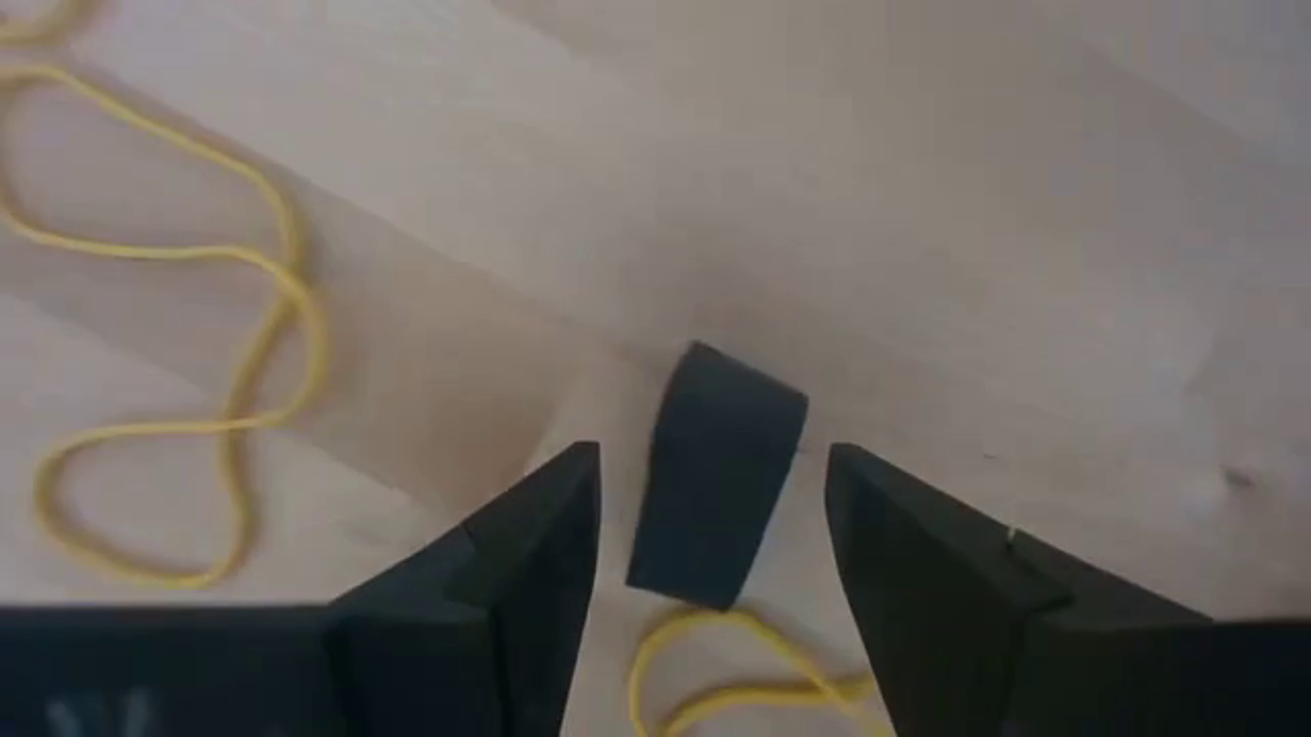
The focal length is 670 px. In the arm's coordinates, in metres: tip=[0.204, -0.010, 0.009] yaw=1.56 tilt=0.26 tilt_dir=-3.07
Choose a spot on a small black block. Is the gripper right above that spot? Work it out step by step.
Small black block: pixel (730, 422)
Where the gripper would land: (710, 452)
Offset right in the image ≈ 0.004 m
Offset up in the image ≈ 0.006 m
Image right, in the arm's axes = (cos(yaw), sin(yaw)) = (cos(1.56), sin(1.56)) = (0.011, 1.000)
Image up, in the arm's axes = (-sin(yaw), cos(yaw)) = (-1.000, 0.011)
Move = offset right × image right + offset up × image up = 0.004 × (0.011, 1.000) + 0.006 × (-1.000, 0.011) = (-0.006, 0.004) m
New position = tip + move = (0.204, -0.010) + (-0.006, 0.004) = (0.198, -0.006) m
Distance to move = √((-0.006)² + 0.004²) = 0.007 m
Lined up (within 0.02 m)? 0.007 < 0.02, so yes
